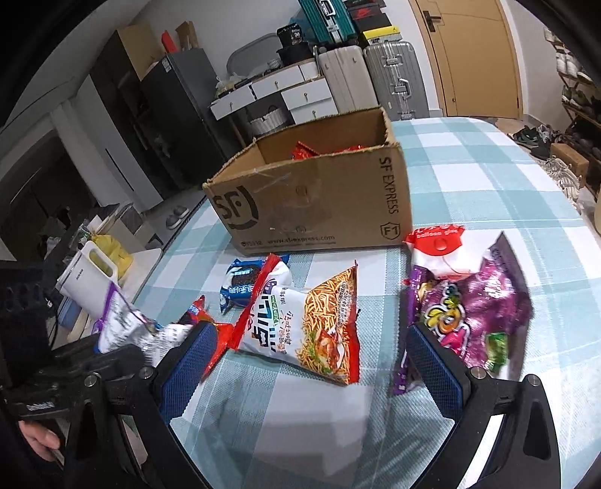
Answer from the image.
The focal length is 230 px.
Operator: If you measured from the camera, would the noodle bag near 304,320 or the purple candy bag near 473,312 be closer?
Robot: purple candy bag
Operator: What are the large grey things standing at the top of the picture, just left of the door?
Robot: Suitcases
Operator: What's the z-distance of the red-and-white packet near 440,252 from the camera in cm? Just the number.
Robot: 16.6
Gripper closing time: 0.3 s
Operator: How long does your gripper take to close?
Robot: My gripper takes 0.3 s to close.
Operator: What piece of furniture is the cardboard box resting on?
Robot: A table with a checked cloth
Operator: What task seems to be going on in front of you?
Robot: Snack packets seem to be getting moved between the table and a cardboard box.
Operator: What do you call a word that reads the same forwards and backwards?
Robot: It is called a palindrome.
